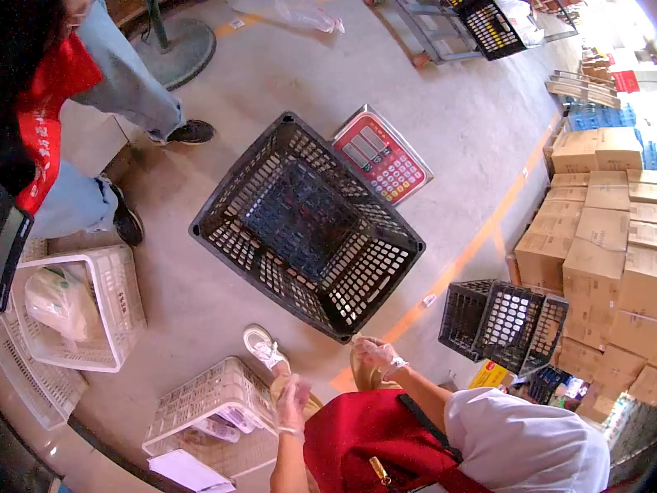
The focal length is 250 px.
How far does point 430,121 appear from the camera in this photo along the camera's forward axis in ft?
3.62

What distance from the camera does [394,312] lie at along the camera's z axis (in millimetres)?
1137

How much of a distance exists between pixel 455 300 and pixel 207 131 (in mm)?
1366

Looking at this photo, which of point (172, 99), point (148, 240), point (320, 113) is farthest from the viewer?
point (320, 113)

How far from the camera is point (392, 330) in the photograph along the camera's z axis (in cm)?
114.7

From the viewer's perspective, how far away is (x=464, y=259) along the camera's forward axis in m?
1.26

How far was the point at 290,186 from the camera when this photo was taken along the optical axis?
0.80m

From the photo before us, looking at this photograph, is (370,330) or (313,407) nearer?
(313,407)

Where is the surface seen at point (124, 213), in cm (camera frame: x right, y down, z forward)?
(-71.8, -11.8, 66.8)

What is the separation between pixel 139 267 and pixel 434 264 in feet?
4.23

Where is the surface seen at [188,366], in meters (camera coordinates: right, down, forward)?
(-0.576, 0.492, 0.841)

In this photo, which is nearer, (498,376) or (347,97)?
(347,97)

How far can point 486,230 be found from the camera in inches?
51.70

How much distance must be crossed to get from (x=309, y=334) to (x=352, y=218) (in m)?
0.49

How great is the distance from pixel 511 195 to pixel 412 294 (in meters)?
1.11

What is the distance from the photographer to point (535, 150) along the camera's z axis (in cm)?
163.5

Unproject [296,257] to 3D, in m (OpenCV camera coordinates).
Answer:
(-0.106, 0.036, 0.846)

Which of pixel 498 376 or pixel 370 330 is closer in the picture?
pixel 370 330

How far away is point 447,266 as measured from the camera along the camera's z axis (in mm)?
1214

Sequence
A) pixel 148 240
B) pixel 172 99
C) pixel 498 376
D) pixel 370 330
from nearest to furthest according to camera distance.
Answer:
1. pixel 172 99
2. pixel 148 240
3. pixel 370 330
4. pixel 498 376

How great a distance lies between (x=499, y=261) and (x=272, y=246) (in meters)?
1.45

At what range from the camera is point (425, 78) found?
106.1cm

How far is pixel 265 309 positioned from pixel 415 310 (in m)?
0.71
